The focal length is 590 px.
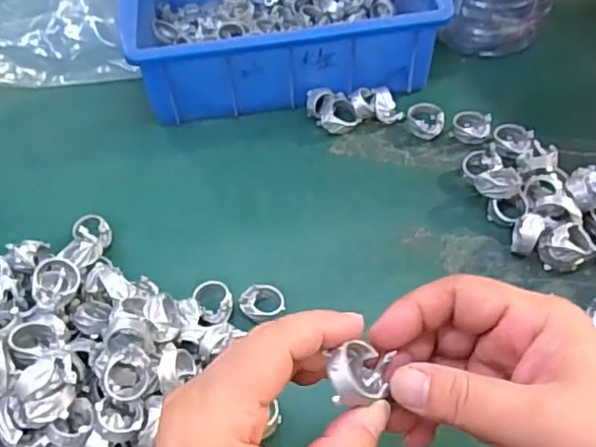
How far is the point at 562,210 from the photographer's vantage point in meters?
0.383

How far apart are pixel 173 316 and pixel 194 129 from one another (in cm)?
18.5

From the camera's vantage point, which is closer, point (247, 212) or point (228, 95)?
point (247, 212)

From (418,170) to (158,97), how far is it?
8.03 inches

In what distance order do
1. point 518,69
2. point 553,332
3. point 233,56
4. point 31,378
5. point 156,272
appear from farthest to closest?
1. point 518,69
2. point 233,56
3. point 156,272
4. point 31,378
5. point 553,332

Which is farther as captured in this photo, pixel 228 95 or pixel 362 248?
pixel 228 95

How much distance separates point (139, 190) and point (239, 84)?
11.2 centimetres

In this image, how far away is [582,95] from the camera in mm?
482

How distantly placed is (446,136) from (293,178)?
121 millimetres

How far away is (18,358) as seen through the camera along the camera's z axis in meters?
0.304

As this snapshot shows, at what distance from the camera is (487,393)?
209mm

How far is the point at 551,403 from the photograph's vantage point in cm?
19.9

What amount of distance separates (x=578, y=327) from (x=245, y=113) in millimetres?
325

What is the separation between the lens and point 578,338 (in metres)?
0.210

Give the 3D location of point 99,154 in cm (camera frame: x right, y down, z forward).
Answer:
(-15.9, -5.5, 46.9)

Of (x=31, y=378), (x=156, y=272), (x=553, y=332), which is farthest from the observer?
(x=156, y=272)

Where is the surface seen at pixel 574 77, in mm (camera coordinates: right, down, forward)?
(225, -119, 499)

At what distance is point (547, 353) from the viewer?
0.214 m

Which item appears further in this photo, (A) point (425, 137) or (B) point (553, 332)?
(A) point (425, 137)

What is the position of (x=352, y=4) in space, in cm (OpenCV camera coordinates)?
(4.8, -19.5, 54.2)

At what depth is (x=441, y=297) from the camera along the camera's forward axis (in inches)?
9.14

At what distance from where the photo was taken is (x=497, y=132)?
44.2cm

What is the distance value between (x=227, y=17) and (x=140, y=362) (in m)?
0.340
